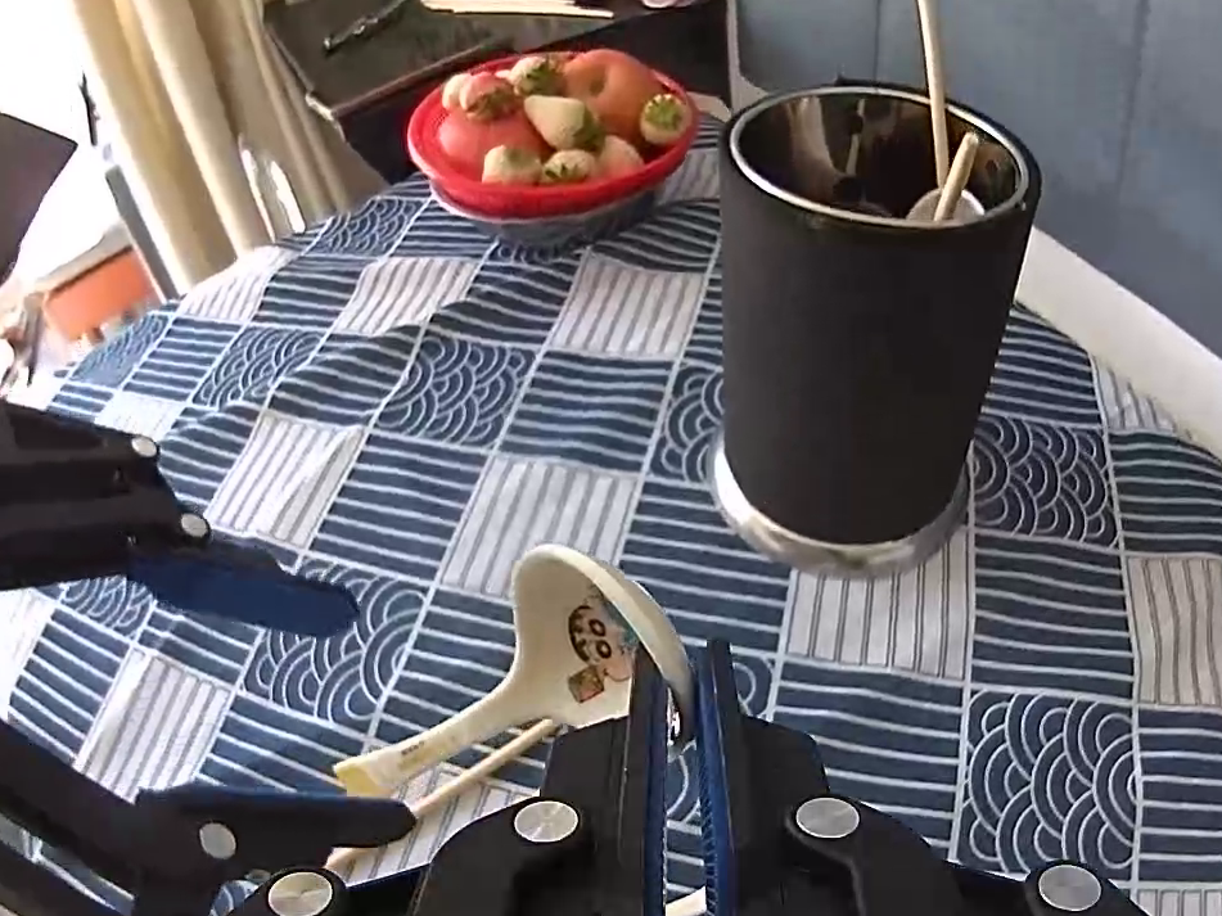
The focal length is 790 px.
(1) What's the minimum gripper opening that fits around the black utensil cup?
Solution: 94 mm
